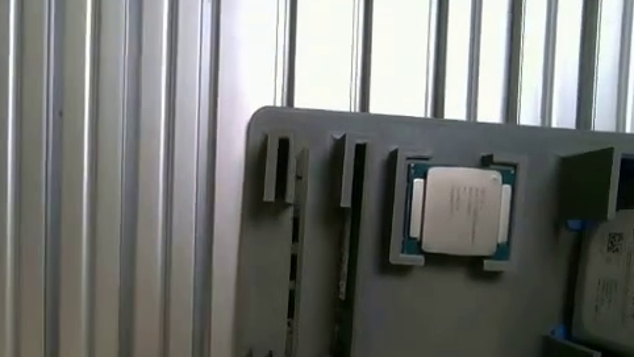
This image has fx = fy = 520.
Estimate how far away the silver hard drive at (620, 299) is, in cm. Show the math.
True size ≈ 6.3 cm
Edge pixels: (620, 211), (620, 351)
Size in the image = 351 - 211 = 140 px
Distance = focal length · true size / size in the image = 520 · 6.3 / 140 = 23.4 cm
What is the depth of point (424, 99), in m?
0.269
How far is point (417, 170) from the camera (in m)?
0.252
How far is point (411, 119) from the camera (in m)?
0.262
